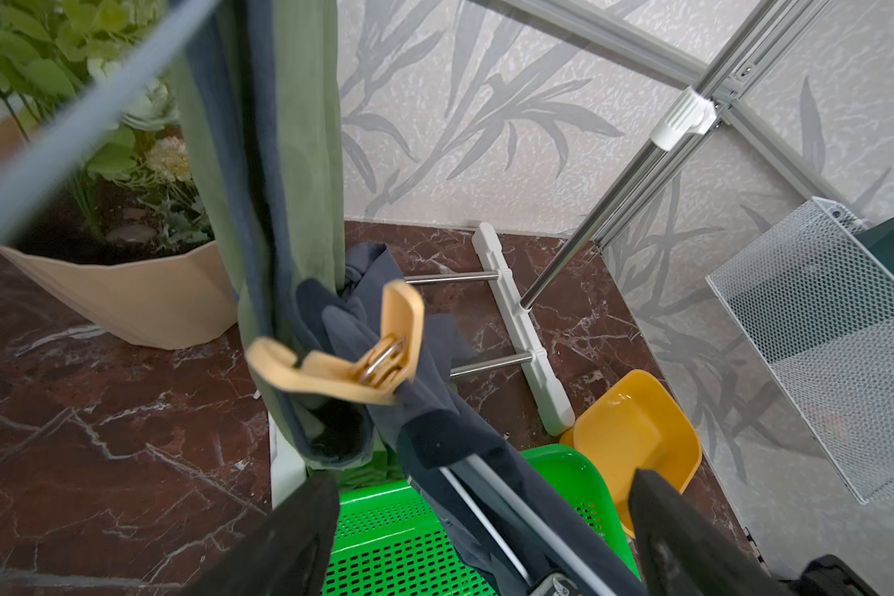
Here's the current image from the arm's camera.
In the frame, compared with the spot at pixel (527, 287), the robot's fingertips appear lower.
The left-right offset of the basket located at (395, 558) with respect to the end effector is 96 mm left.
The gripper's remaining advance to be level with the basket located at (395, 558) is 152 mm.
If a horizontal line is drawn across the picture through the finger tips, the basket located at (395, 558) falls below it.
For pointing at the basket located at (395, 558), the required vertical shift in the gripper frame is down.
